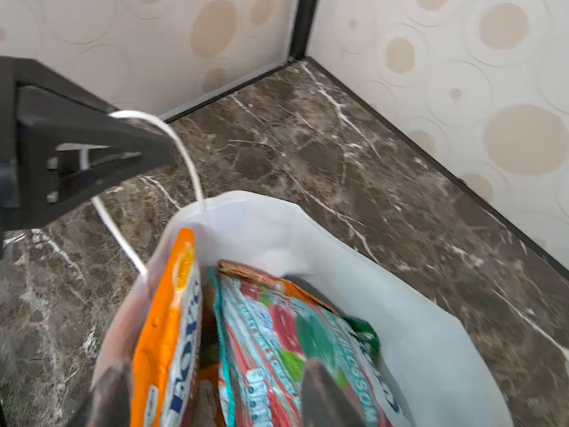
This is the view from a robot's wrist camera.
Of the point at [192, 147] and the point at [135, 133], which lies nearer to the camera?
The point at [135, 133]
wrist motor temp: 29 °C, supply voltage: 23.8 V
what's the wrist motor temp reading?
29 °C
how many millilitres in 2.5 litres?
2500 ml
What is the direct line distance between the point at [102, 6] and the paper bag at [423, 332]? Give it in cm.
52.4cm
does the paper bag at [423, 332] sit further than 40cm away from the lens
Return a boolean.
False
Depth of the point at [102, 6] from the viewer? Give it in cm.
44.7cm
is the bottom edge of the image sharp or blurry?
Blurry, with smudged dark patches
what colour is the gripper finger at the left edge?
Black
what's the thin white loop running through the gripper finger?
It's the cord handle of the bag.
